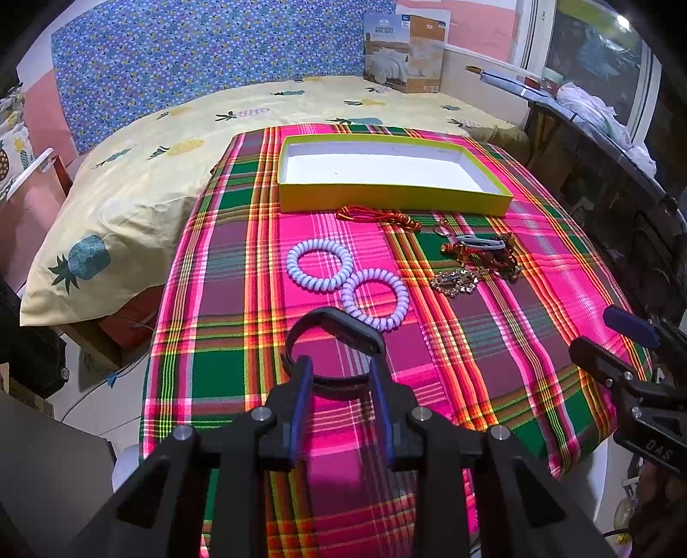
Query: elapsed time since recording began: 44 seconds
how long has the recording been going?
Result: it's been going for 44 seconds.
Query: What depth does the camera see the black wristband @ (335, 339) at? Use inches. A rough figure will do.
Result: 7
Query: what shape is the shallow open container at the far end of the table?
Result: it's rectangular.
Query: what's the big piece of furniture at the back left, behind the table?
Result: a bed
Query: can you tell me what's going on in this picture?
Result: a robot gripper is reaching over a table with a bright plaid cloth that holds a shallow box, hair ties, a black band and some small trinkets, with a bed in the background.
